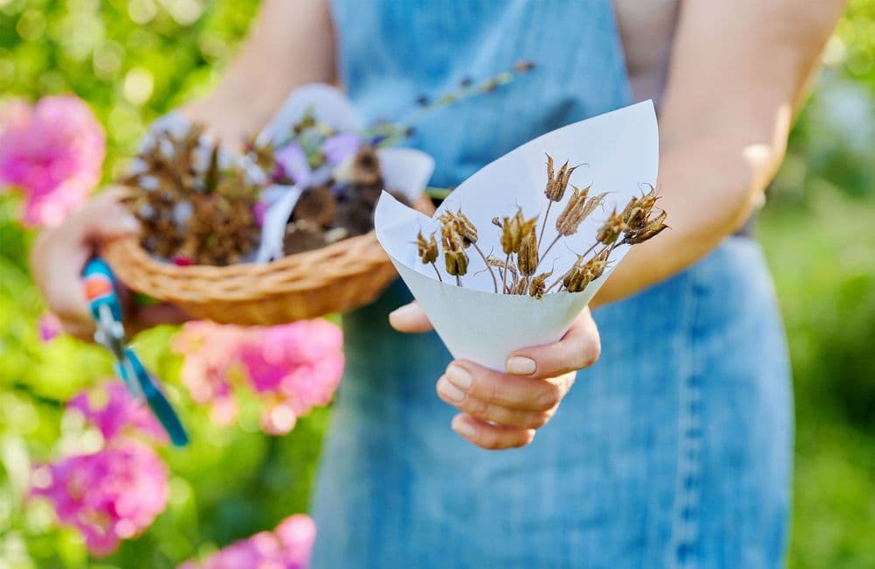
What is the maximum extent of the pruning shears near column 122, row 351 (cm)? Return JSON. Answer: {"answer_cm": 18.0}
depth of the brown seed cluster near column 534, row 246
In cm, please. Return JSON. Answer: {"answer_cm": 89.7}
